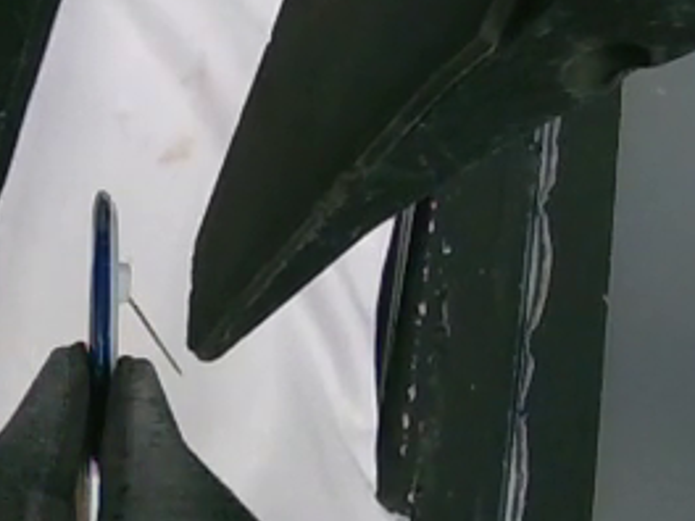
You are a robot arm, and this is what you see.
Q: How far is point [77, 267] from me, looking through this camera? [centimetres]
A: It's roughly 37.6 centimetres from the lens.
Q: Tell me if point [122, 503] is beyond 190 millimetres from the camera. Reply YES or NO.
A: NO
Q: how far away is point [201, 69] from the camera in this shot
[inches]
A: 16.4 inches from the camera.
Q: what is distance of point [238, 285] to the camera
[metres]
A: 0.141 metres, roughly.
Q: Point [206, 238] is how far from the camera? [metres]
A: It's about 0.158 metres away.
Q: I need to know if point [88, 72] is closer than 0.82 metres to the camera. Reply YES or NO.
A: YES
